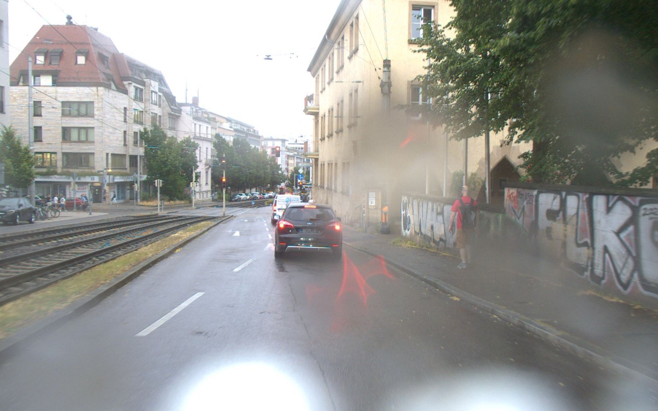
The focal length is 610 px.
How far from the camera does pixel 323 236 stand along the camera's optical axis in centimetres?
1513

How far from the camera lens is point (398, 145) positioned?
31.1 m

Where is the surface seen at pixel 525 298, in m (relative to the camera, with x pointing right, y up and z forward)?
(3.25, -1.47, 10.02)

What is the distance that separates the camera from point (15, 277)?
12882 mm

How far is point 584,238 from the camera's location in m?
10.1

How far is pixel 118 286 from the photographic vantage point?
1025 cm

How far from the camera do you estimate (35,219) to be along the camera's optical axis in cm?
3884

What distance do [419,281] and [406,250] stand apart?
7.24m

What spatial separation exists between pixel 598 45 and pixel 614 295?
3580 millimetres

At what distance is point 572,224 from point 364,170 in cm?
1883

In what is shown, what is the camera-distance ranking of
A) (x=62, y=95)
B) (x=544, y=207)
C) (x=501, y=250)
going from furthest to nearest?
(x=62, y=95) > (x=501, y=250) > (x=544, y=207)

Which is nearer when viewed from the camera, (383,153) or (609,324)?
(609,324)

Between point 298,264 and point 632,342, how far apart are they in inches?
387

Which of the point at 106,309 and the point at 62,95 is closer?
the point at 106,309

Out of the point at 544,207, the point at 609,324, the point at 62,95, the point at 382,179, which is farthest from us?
the point at 62,95

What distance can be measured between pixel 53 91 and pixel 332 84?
4980 cm

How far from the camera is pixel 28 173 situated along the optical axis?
147 feet

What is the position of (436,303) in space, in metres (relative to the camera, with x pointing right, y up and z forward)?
(1.82, -1.58, 10.25)

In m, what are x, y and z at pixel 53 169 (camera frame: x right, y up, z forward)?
(-35.91, 4.50, 79.01)

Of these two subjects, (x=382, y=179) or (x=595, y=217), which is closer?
(x=595, y=217)

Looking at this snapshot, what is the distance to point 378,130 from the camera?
102 ft

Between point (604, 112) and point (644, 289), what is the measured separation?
2.91 meters

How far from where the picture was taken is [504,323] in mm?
8469
